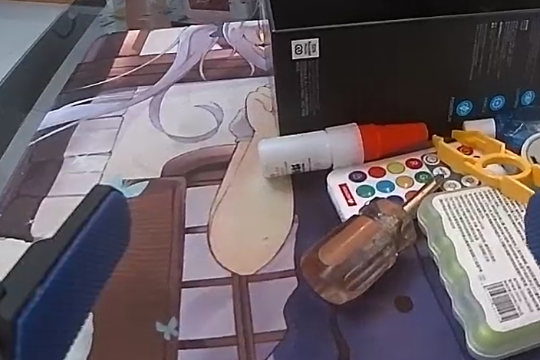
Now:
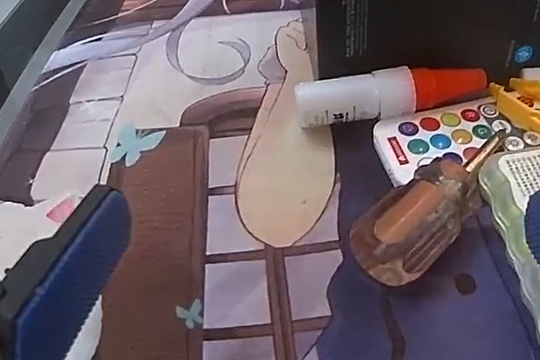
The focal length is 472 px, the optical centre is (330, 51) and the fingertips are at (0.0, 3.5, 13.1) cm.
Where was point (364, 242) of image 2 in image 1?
[314, 268]
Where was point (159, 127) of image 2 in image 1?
[143, 177]
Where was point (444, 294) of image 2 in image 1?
[385, 312]
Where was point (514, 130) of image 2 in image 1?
[453, 174]
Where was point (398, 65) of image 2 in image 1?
[348, 122]
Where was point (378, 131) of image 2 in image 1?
[331, 179]
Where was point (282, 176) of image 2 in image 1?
[248, 218]
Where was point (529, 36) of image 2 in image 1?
[468, 92]
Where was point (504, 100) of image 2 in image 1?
[443, 149]
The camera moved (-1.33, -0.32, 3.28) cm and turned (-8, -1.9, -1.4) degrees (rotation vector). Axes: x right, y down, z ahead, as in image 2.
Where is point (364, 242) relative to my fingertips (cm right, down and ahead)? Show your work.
Match in image 1: (314, 268)
Lens distortion: too large to triangulate
Depth by eye ≈ 13.6 cm
Right of the camera ≈ 1.0 cm
Down from the camera ≈ 5.8 cm
From the fingertips = (right, down, depth) - fingertips = (1.0, 5.8, 13.6) - (0.0, 3.5, 13.1) = (1.0, 2.3, 0.5) cm
Between the fingers? no
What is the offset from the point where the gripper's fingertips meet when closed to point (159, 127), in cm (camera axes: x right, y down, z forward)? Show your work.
Match in image 1: (143, 177)
Lens distortion: too large to triangulate
Depth by eye ≈ 20.5 cm
Right of the camera ≈ -7.8 cm
Down from the camera ≈ 3.5 cm
From the fingertips = (right, down, depth) - fingertips = (-7.8, 3.5, 20.5) - (0.0, 3.5, 13.1) = (-7.8, 0.0, 7.4) cm
Between the fingers? no
